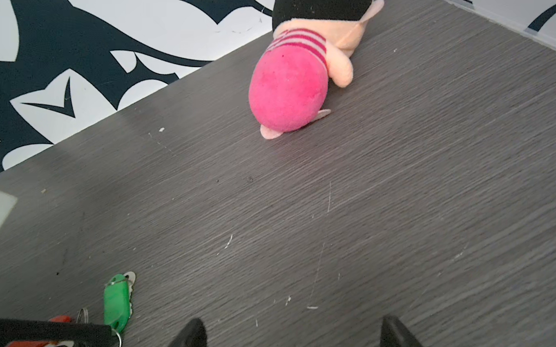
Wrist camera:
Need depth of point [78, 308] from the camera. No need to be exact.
It's roughly 0.26 meters from the lens.

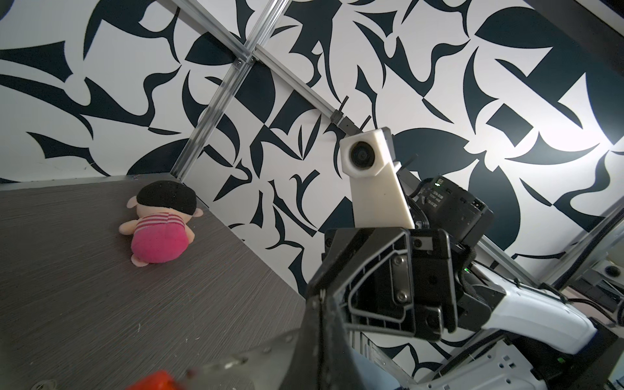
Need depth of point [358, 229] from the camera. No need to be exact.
It's roughly 0.17 meters from the lens.

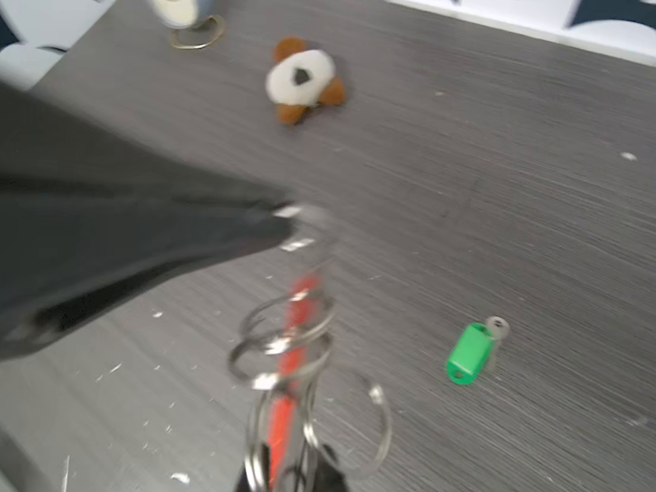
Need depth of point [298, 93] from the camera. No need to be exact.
It's roughly 0.43 meters from the lens.

